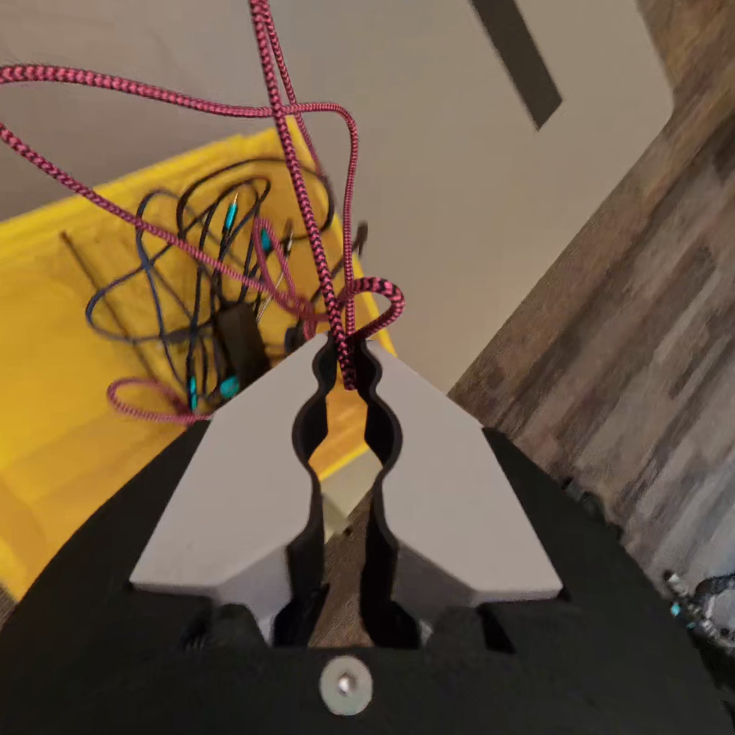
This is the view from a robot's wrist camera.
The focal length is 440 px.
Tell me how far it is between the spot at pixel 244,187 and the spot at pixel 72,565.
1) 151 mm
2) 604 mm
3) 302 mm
3) 302 mm

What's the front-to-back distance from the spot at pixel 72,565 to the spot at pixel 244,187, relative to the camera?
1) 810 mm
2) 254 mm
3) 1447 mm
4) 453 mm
2) 254 mm

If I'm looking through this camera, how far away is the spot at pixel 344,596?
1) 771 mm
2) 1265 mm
2) 1265 mm

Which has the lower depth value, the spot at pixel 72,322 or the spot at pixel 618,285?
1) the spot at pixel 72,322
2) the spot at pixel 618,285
1) the spot at pixel 72,322

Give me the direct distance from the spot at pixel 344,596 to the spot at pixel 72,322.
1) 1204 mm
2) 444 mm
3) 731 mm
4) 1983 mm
1) 1204 mm

